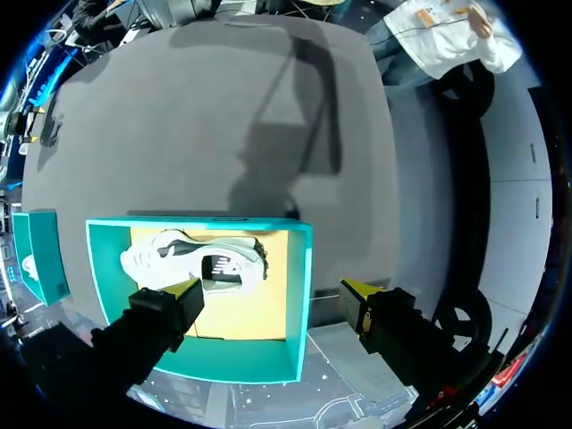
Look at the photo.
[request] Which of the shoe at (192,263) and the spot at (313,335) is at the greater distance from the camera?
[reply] the spot at (313,335)
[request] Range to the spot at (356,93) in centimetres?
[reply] 38 centimeters
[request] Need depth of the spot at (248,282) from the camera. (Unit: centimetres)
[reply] 26 centimeters
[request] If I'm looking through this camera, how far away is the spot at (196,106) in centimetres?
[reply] 34 centimeters
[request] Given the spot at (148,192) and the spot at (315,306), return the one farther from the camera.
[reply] the spot at (315,306)
